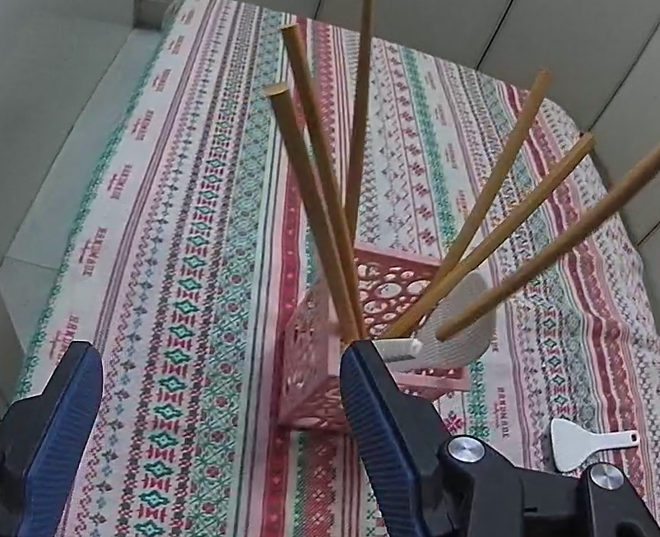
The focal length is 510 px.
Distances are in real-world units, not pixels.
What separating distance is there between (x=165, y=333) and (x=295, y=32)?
0.662 feet

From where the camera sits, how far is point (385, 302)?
0.30 m

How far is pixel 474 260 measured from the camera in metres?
0.26

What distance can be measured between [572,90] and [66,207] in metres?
1.19

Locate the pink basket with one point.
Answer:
(377, 322)

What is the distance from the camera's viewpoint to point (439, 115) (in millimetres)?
571

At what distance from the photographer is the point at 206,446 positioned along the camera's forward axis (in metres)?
0.28

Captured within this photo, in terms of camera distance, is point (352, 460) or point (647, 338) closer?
point (352, 460)

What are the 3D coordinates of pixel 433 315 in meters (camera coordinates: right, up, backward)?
(0.057, -0.026, -0.273)

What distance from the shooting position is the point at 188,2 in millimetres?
552

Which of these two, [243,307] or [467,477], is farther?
[243,307]

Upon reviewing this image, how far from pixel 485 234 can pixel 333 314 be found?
283mm

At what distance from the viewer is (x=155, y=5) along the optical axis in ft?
3.14

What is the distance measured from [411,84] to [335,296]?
45.3 cm

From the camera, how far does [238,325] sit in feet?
1.08

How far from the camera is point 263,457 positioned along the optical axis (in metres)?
0.29

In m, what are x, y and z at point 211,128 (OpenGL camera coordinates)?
(-0.103, 0.124, -0.429)

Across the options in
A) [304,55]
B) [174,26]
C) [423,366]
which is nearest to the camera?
[304,55]
